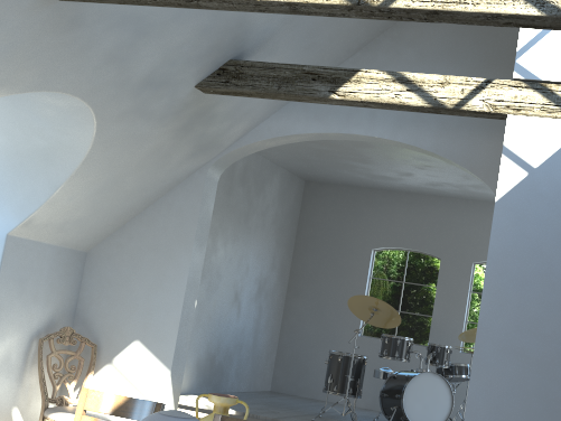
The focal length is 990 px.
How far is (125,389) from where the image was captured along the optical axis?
8.64 m

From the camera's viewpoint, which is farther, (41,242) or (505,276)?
(41,242)

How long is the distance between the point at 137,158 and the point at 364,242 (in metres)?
6.05

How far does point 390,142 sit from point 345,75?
4.63 feet

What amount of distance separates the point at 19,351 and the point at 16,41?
3.20 m

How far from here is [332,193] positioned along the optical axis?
13768 millimetres

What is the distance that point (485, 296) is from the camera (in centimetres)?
643

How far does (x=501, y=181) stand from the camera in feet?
21.4

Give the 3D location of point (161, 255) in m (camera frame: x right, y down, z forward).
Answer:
(-1.03, 0.39, 8.73)

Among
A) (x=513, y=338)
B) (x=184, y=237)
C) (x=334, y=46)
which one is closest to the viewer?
(x=513, y=338)

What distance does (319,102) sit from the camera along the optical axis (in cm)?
723

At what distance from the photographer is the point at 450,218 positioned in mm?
13117

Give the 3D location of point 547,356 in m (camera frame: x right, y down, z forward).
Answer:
(1.70, 0.93, 6.23)

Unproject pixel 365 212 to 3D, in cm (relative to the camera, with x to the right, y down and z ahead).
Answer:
(117, 2, 1355)

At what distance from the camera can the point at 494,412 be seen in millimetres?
6294

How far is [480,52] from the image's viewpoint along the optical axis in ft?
26.3

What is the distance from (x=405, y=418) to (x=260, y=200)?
3.48m

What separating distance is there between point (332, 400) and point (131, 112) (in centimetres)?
705

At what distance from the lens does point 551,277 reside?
20.7ft

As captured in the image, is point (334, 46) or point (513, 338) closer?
point (513, 338)

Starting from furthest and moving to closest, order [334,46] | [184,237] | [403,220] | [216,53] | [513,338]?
1. [403,220]
2. [184,237]
3. [334,46]
4. [216,53]
5. [513,338]

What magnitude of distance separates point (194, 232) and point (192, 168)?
1.81 ft

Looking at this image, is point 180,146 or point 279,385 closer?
point 180,146
